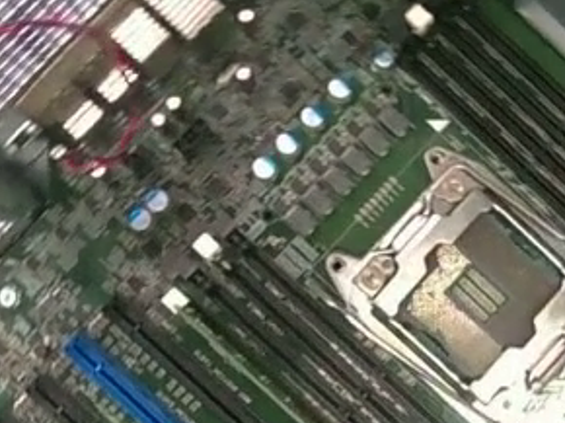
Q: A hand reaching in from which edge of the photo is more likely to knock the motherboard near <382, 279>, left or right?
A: right
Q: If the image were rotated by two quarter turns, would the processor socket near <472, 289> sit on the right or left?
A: left
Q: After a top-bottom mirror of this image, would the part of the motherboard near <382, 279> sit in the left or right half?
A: right
